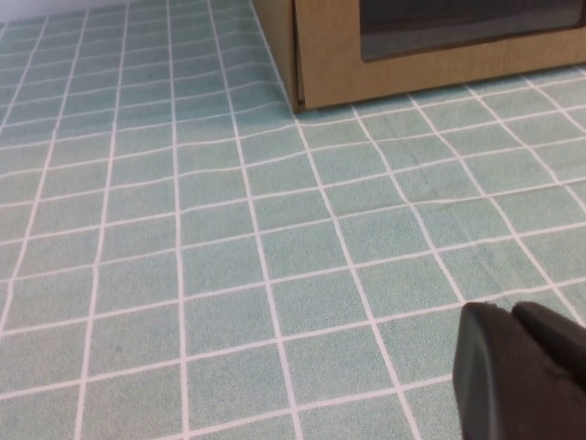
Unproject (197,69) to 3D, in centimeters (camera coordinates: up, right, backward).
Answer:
(14.5, -8.2, -51.0)

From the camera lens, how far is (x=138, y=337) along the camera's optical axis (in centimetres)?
27.8

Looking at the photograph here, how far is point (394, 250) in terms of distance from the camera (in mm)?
311

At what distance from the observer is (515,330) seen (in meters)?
0.102

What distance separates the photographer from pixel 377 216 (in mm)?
335

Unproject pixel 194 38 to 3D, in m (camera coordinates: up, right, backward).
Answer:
(0.192, -0.094, -0.566)

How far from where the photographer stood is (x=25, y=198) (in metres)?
0.378

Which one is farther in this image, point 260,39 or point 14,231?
point 260,39

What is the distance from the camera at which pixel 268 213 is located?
0.345 metres

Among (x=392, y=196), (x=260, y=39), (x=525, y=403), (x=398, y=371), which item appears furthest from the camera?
(x=260, y=39)

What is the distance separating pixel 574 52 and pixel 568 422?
0.441 meters

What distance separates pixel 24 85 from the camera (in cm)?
51.2

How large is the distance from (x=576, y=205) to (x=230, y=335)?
21.5 centimetres

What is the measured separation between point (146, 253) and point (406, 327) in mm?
155

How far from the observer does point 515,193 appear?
0.340 m

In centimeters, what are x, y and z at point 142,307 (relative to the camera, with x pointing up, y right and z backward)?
(-4.2, -7.7, -29.4)

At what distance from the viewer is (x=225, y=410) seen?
244mm

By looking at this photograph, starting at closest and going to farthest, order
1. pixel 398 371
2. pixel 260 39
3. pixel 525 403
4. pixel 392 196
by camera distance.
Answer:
1. pixel 525 403
2. pixel 398 371
3. pixel 392 196
4. pixel 260 39

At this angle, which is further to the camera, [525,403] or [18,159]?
[18,159]

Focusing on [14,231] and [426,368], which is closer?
[426,368]

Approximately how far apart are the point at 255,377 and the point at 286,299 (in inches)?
1.91

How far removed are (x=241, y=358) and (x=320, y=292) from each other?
5.5cm

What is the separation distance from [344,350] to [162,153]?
0.218m
